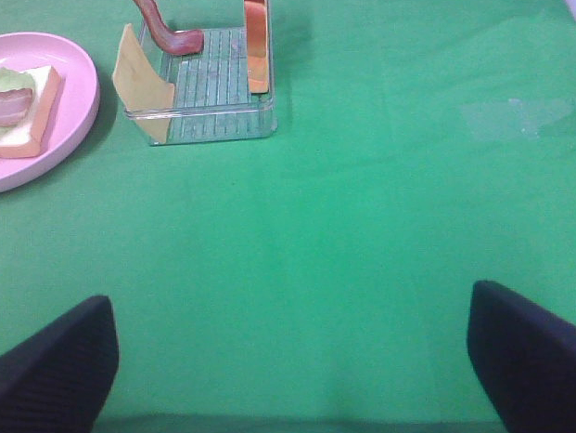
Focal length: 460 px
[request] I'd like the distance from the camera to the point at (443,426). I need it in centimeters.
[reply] In this image, the depth of the point at (443,426) is roughly 29.9 cm.
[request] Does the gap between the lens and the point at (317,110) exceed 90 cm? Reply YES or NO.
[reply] NO
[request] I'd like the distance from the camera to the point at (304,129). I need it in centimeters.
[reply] Seen from the camera, the point at (304,129) lies at a depth of 43.5 cm.
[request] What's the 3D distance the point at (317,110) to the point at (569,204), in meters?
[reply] Measured point to point, the point at (317,110) and the point at (569,204) are 0.229 m apart.
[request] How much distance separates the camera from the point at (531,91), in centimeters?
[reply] Along the camera's viewing axis, the point at (531,91) is 44.4 cm out.
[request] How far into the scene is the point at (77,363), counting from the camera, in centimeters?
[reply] The camera sees the point at (77,363) at a depth of 10.1 cm.
